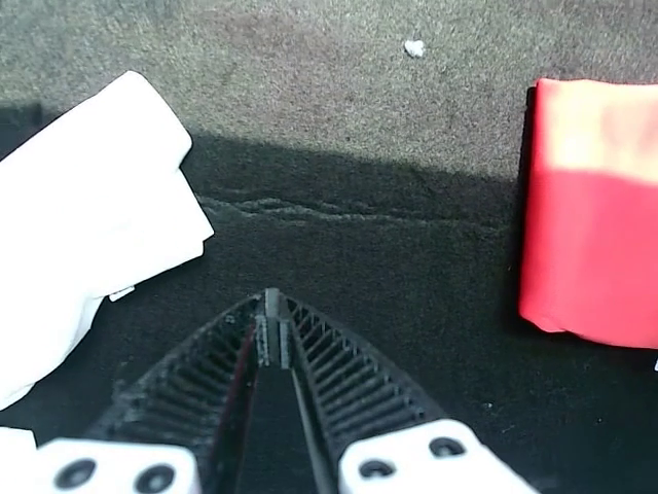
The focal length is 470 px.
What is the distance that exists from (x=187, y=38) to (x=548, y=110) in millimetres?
193

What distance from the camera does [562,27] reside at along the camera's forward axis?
0.825 ft

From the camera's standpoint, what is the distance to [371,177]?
0.852 ft

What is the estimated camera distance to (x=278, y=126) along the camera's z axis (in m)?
0.250

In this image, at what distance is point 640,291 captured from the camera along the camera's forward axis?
0.258m

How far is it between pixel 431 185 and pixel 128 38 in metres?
0.176

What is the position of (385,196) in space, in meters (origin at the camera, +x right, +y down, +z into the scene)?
(0.038, -0.024, 0.262)

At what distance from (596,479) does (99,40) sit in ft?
1.261

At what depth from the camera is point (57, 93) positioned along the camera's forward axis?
240 mm

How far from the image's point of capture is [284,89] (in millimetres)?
246

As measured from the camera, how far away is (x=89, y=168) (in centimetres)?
23.1

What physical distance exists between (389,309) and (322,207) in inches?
2.84

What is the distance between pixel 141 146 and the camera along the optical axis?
234 mm

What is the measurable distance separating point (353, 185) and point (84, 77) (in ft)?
0.489

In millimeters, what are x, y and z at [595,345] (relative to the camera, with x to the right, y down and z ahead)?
(169, 64, 285)

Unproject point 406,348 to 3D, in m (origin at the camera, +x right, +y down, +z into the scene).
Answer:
(0.053, 0.065, 0.279)

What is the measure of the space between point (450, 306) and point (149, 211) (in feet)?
0.581

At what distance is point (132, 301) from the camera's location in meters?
0.263
